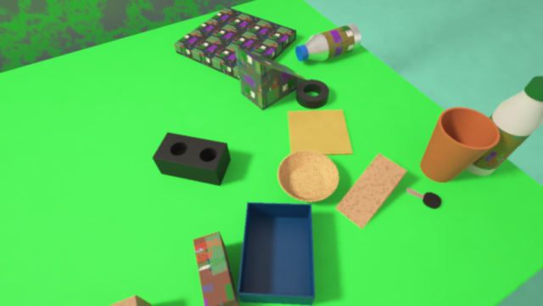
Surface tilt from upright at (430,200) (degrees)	89°
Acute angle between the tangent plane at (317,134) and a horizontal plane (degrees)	0°
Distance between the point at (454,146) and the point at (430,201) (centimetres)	9 cm
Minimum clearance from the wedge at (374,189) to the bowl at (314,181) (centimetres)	2 cm
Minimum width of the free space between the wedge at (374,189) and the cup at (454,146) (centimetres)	4 cm
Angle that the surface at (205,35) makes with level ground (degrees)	0°
